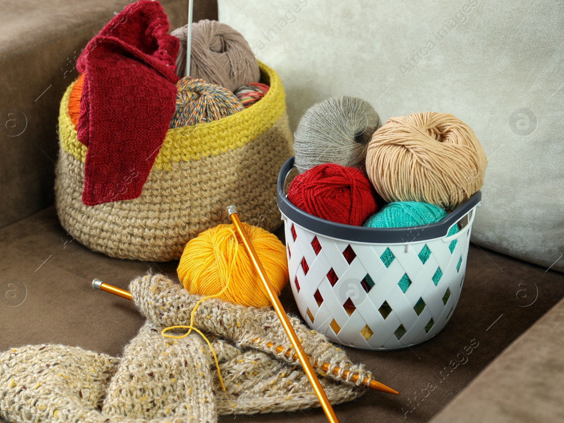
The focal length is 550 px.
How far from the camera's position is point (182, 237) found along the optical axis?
33.9 inches

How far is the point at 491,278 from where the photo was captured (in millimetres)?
817

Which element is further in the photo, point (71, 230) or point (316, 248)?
point (71, 230)

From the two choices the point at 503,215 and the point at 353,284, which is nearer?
the point at 353,284

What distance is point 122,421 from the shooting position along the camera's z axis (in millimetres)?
551

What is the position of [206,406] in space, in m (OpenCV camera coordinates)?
(-0.08, 0.21, 0.58)

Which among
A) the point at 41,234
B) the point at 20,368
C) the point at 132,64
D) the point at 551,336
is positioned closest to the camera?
the point at 551,336

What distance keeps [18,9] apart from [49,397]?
0.80 meters

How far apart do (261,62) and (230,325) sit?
55cm

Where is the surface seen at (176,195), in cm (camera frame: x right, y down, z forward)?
(-16, -2, 84)

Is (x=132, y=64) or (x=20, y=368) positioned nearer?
(x=20, y=368)

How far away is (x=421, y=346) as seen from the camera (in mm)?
708

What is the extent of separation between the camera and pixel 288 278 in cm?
83

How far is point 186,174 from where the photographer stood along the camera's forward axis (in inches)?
32.7

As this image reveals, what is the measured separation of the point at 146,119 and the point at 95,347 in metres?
0.32

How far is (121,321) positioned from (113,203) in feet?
0.63

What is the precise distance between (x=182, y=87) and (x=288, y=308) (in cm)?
37

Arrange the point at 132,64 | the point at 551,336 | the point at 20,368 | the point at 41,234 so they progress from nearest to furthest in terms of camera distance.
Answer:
the point at 551,336 → the point at 20,368 → the point at 132,64 → the point at 41,234

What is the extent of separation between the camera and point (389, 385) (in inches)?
25.6

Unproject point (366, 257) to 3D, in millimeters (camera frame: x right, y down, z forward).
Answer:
(96, 52, 628)

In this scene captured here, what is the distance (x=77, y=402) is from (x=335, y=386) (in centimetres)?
28

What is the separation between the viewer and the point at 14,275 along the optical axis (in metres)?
0.85

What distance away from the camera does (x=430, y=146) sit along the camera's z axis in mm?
655
